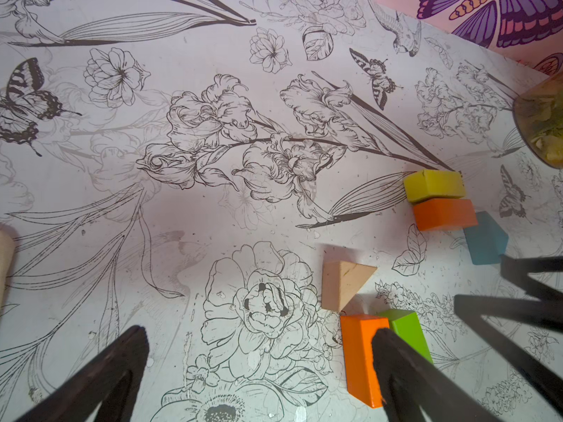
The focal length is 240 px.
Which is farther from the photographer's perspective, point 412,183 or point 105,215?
point 412,183

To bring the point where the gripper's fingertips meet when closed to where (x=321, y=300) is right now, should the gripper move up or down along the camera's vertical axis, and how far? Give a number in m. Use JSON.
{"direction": "down", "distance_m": 0.031}

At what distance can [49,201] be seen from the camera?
16.8cm

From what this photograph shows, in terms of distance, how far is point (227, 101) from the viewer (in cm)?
25.1

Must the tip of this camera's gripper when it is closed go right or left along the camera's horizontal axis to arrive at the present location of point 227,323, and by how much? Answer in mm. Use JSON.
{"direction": "left", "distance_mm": 37}

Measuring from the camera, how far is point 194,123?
0.229 meters

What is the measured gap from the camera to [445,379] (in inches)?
2.86

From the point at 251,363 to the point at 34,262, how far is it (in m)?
0.177

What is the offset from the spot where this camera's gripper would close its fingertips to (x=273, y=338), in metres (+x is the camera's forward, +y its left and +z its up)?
(0.110, 0.000, -0.053)

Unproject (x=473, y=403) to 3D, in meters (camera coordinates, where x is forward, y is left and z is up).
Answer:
(0.066, -0.049, -0.046)

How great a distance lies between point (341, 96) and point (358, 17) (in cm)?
16.1

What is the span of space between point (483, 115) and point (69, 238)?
588 mm

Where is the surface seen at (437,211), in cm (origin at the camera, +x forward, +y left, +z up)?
(28.2, -17.3, 0.0)

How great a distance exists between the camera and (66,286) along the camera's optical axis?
0.160 metres

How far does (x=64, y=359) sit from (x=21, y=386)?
0.96 inches

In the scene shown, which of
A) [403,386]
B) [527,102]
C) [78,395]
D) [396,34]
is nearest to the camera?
[78,395]

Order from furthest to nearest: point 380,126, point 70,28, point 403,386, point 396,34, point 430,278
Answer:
1. point 396,34
2. point 380,126
3. point 430,278
4. point 70,28
5. point 403,386

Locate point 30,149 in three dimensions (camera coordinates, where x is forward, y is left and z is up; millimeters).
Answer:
(172, 201, 46)

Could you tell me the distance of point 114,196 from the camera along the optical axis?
186 mm

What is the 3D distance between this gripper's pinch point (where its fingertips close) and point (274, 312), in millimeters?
121

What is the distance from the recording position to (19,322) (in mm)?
146

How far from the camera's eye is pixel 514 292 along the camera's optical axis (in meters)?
0.335

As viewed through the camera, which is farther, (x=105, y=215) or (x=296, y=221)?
(x=296, y=221)

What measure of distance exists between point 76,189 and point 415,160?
382mm

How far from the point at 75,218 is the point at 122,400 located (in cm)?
15.4

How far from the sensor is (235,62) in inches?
10.55

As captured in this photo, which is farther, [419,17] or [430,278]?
[419,17]
